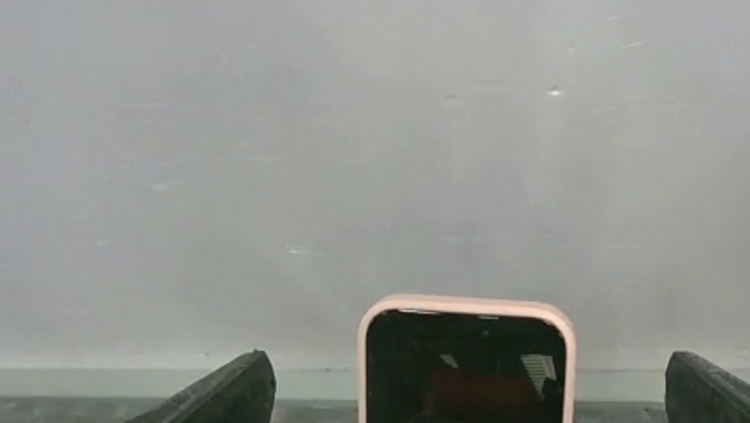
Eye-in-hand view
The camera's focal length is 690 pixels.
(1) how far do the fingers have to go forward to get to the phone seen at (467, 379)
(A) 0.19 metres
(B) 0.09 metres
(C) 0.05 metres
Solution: (C) 0.05 metres
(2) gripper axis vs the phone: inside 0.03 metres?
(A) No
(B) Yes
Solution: (A) No
